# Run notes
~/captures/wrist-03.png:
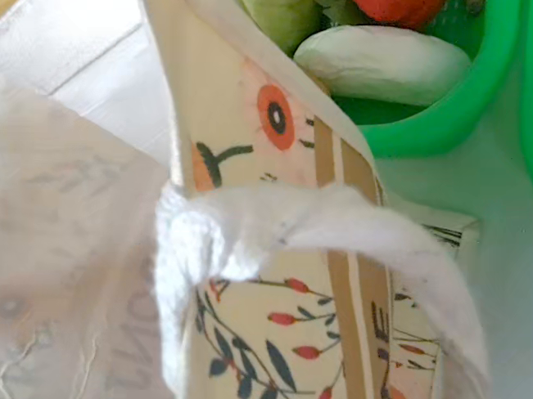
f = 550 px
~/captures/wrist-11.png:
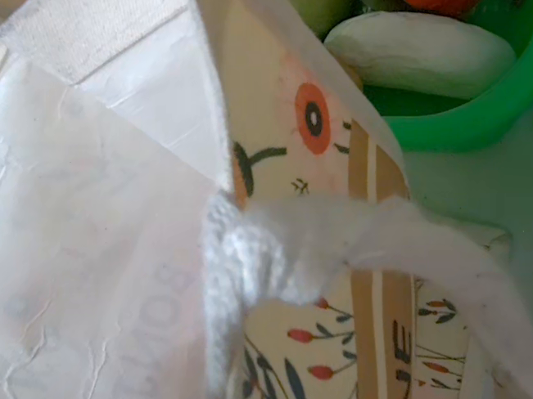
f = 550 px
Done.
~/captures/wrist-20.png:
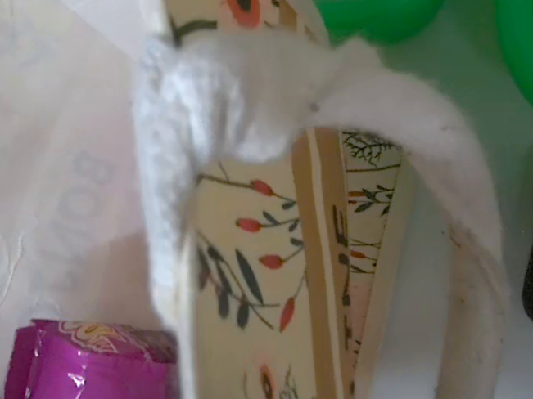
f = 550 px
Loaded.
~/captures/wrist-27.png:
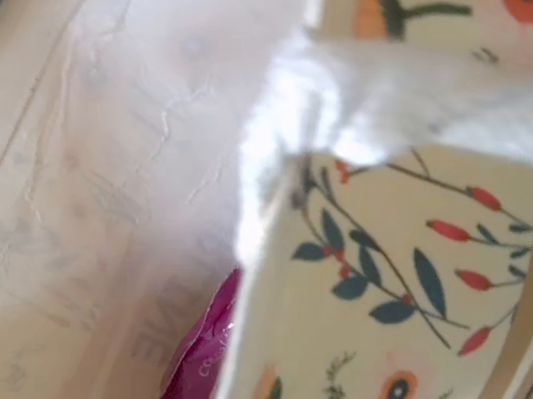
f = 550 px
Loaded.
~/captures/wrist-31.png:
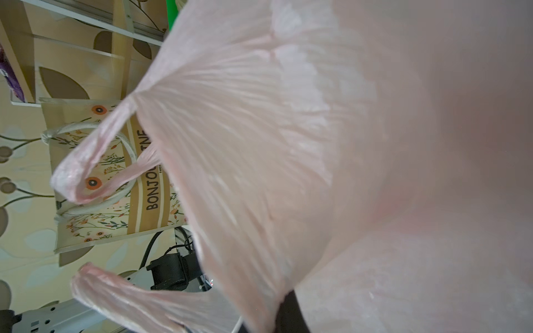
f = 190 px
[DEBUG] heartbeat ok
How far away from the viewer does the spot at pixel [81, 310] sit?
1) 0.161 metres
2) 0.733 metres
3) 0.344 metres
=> 3
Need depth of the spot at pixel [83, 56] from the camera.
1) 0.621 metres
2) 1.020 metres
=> 1
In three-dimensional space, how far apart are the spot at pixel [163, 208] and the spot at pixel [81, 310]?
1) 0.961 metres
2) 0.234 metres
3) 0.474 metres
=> 2
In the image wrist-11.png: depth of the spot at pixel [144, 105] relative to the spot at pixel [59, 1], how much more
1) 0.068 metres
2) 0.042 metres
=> 2
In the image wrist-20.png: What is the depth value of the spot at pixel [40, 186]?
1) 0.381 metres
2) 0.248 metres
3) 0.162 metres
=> 2
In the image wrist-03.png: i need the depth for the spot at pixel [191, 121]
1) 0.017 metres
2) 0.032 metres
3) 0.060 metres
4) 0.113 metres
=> 4
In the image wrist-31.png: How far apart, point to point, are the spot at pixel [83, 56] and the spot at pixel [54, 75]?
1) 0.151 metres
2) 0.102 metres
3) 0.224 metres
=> 2
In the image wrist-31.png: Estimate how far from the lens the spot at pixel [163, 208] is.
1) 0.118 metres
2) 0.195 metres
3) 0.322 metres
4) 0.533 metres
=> 4
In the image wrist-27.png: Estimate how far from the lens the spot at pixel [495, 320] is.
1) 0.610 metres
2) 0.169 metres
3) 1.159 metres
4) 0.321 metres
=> 2
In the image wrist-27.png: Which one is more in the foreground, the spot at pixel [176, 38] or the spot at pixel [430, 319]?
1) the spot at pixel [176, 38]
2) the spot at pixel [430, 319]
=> 2
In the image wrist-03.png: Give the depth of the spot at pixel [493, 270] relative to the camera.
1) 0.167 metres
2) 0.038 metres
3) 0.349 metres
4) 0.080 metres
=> 3
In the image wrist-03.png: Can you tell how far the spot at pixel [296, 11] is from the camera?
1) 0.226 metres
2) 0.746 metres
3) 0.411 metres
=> 3
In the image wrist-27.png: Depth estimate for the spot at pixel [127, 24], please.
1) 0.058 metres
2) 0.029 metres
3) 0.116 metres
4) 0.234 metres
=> 4
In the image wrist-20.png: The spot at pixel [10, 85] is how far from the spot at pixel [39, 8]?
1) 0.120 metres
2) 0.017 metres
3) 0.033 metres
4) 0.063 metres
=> 3
